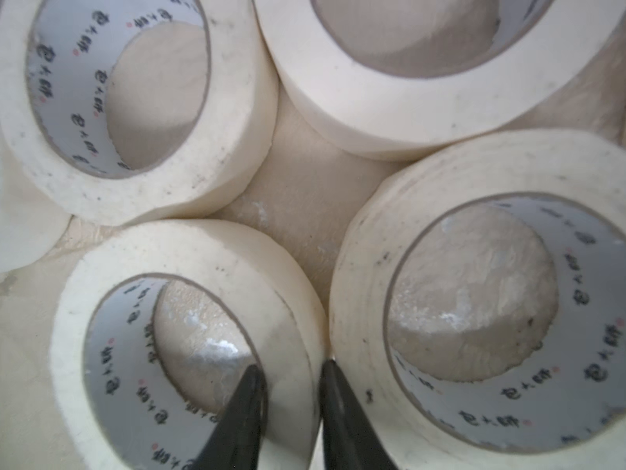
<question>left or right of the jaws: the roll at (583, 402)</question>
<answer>right</answer>
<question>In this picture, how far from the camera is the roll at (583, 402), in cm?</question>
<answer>8.9 centimetres</answer>
